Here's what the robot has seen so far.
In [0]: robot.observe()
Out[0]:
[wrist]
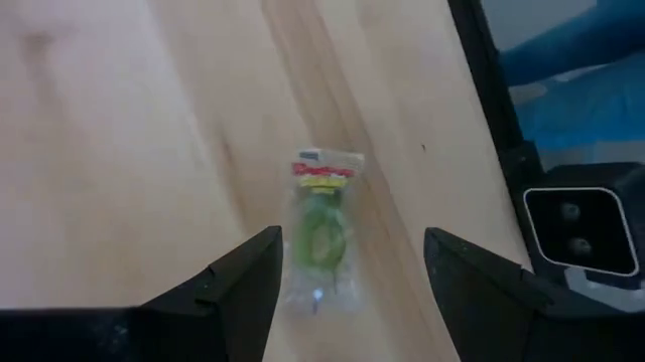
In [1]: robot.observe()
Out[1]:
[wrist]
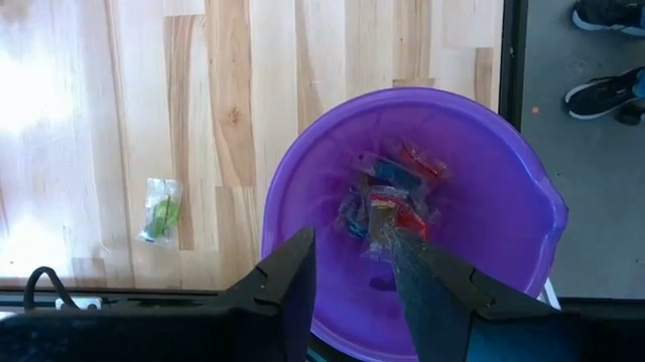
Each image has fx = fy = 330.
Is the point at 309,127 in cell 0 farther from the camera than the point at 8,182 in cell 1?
no
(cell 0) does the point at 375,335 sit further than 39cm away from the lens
no
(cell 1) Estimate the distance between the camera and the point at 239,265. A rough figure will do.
34cm
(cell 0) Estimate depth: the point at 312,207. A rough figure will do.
15cm
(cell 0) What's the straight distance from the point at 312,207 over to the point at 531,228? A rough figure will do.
12cm
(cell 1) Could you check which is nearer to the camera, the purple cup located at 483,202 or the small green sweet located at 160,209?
the purple cup
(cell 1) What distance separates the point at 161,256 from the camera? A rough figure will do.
35cm
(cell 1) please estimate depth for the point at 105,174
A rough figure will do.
34cm
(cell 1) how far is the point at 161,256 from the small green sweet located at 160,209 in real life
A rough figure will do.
5cm
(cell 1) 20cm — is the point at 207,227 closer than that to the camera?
no
